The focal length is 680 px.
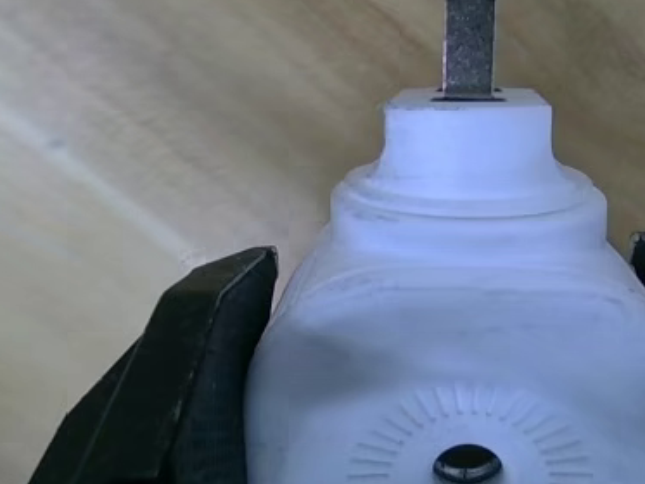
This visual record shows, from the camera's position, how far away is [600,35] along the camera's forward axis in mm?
112

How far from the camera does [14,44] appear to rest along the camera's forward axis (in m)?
0.130

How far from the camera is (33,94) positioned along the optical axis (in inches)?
5.20

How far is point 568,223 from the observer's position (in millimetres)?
76

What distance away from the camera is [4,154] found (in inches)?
5.37

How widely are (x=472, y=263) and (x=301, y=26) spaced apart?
6.4cm

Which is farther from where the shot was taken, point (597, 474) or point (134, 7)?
point (134, 7)

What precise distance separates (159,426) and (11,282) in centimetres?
9.1

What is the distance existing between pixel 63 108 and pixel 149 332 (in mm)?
71

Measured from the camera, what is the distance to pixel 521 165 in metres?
0.076

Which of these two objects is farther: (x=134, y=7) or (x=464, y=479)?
(x=134, y=7)

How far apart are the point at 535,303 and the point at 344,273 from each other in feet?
0.071

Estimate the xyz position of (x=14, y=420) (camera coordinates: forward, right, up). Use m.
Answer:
(0.152, -0.064, -0.037)

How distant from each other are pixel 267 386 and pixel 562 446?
0.034m

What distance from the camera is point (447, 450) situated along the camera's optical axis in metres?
0.080

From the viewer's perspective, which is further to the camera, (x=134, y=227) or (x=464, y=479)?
(x=134, y=227)

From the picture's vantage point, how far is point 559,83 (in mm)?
115

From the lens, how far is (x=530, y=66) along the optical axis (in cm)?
11.5

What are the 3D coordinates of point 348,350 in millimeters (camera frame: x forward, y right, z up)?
(77, 3, -12)

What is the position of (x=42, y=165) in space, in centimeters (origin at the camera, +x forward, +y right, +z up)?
(13.6, -5.3, 1.5)
